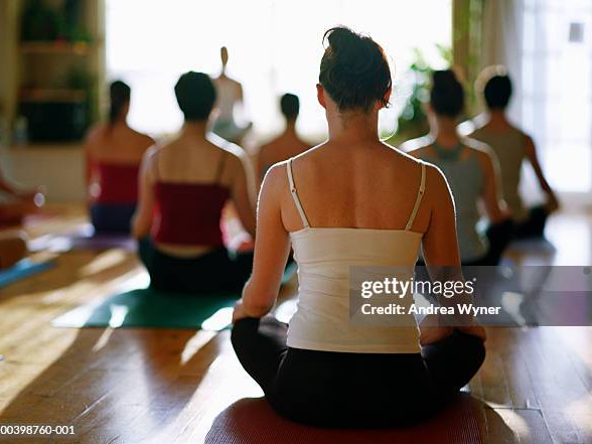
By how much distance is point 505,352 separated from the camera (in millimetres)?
2775

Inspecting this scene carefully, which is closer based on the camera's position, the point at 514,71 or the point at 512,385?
the point at 512,385

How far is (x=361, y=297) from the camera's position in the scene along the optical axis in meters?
1.89

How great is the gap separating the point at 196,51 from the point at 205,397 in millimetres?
5947

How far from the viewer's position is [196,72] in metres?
3.41

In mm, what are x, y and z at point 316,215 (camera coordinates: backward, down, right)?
(-1917, -13, 44)

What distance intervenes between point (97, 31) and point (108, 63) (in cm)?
34

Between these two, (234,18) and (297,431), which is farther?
(234,18)

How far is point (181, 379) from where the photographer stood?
248 cm

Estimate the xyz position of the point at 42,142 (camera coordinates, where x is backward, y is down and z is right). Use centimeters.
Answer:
(-776, -68, -218)

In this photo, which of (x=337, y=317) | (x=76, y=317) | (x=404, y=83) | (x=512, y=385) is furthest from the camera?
(x=404, y=83)

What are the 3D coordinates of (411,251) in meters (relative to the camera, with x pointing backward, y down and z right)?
(-1.94, 0.06, 0.25)

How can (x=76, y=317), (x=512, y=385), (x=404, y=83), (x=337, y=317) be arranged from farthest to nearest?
(x=404, y=83), (x=76, y=317), (x=512, y=385), (x=337, y=317)

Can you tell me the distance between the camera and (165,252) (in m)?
3.63

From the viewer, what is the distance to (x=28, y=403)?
7.34 feet

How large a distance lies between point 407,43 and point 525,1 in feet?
3.28

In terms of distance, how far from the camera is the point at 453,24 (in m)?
7.37

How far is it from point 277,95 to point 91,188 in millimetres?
2433

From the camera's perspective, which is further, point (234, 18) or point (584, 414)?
point (234, 18)

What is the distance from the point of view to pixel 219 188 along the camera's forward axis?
353cm

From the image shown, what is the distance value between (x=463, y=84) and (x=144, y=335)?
150 cm

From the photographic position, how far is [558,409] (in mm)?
2203

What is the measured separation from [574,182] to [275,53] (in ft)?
8.90
